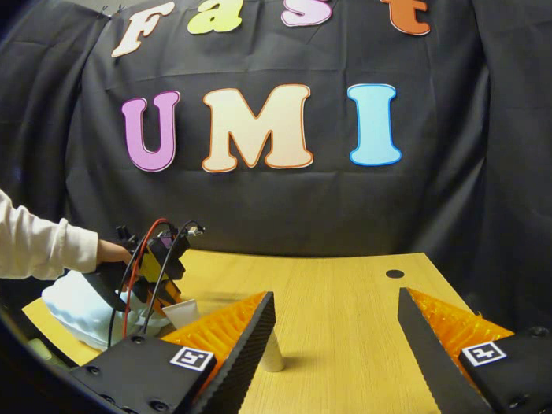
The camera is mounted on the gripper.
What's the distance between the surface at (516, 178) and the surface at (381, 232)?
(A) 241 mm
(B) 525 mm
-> B
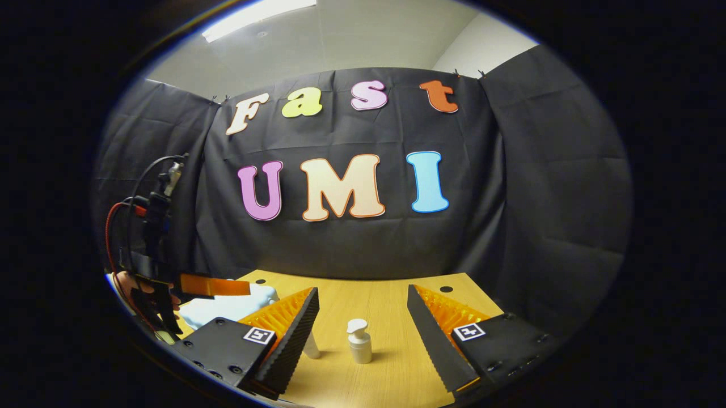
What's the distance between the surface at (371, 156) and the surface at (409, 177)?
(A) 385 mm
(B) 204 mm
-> B
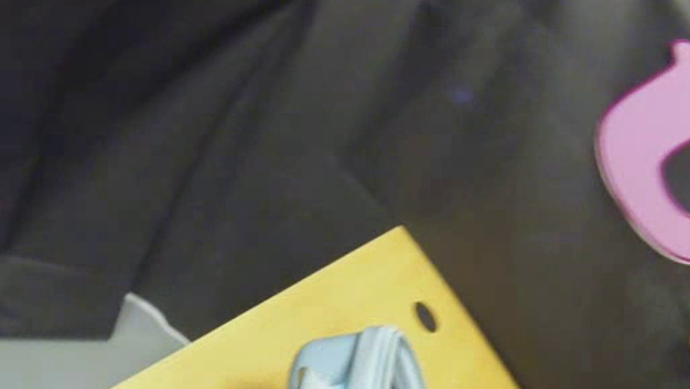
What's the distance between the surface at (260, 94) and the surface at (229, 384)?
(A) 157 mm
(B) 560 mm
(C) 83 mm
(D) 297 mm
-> B
